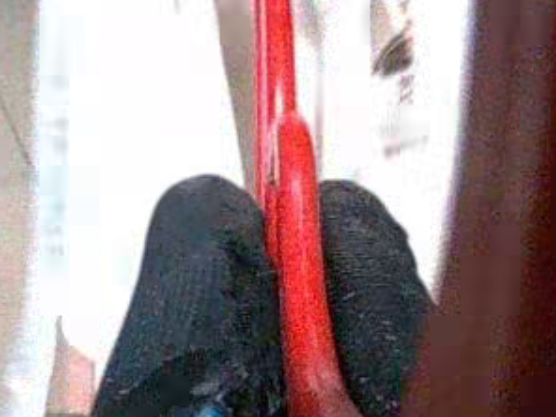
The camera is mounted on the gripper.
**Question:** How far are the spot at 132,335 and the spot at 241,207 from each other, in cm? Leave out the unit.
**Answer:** 2.3

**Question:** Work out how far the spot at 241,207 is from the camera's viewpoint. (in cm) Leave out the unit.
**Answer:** 8.5

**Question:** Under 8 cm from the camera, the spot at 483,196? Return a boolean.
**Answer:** true

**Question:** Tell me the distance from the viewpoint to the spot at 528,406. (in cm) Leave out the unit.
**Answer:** 5.3

